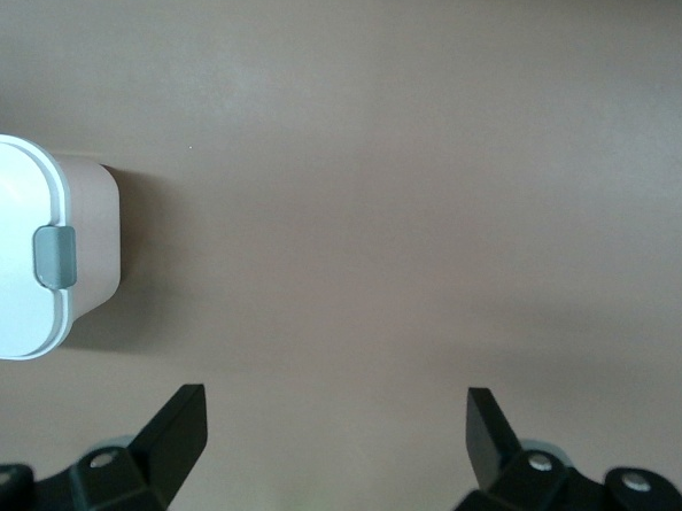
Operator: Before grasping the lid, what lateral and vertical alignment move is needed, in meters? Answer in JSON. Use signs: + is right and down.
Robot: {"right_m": -0.329, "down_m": -0.025}
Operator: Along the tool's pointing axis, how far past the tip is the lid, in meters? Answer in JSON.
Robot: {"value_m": 0.296}
